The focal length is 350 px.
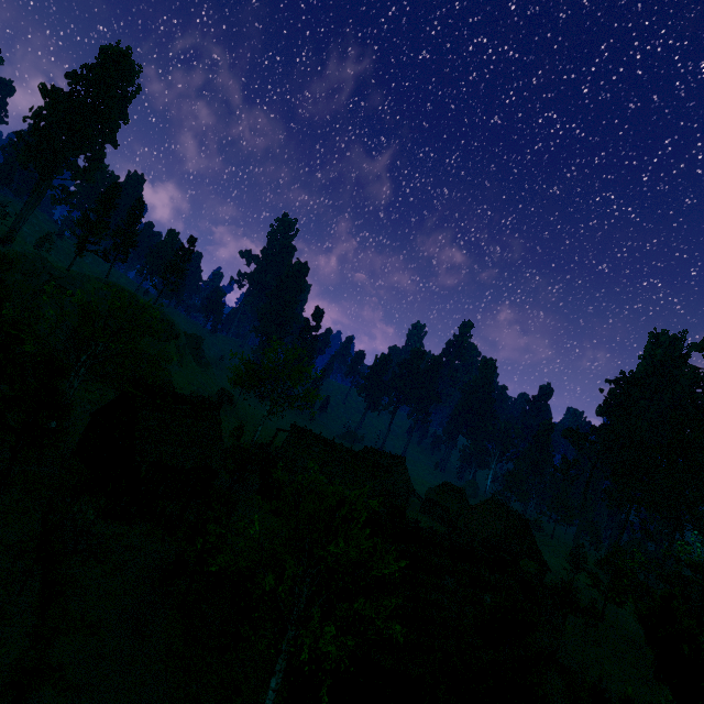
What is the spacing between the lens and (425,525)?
5553cm

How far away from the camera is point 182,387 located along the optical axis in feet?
204

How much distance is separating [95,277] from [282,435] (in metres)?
43.5

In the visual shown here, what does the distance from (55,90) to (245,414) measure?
63.8 m

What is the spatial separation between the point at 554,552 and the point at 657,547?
26.3 meters

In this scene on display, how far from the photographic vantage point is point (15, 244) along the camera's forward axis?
7388 centimetres

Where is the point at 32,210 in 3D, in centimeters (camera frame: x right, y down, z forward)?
(-5844, -2585, 6438)

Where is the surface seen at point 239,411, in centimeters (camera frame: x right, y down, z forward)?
(-2254, 1199, 7038)

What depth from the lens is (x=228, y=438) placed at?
5216 centimetres

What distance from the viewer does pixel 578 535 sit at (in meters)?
65.0

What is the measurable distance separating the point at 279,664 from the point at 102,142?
88.9 metres

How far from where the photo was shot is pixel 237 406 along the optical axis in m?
73.9

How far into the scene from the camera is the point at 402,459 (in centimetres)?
6688

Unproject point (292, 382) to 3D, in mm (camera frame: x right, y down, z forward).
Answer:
(-7733, 3902, 45406)

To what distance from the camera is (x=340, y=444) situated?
137 feet

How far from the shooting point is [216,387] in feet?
251
